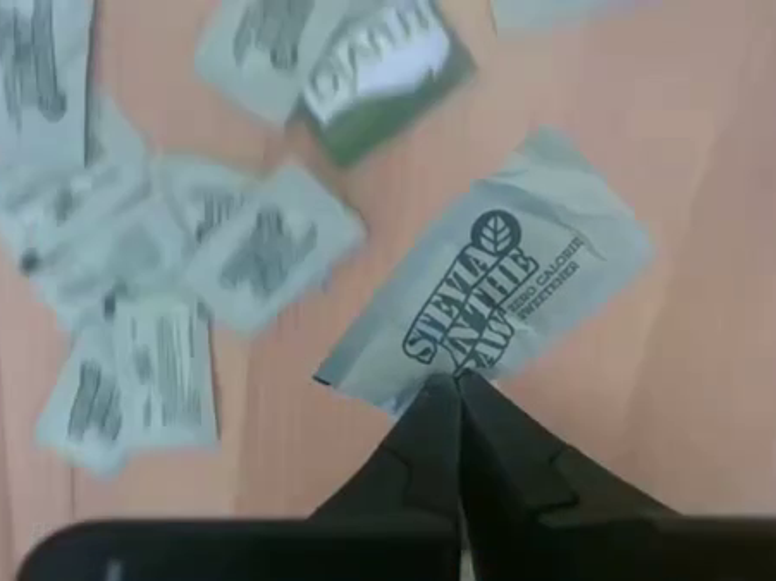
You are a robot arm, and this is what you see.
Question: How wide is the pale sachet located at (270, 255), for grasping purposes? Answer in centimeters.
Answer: 3.4 centimeters.

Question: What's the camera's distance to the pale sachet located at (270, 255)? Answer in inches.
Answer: 7.6 inches.

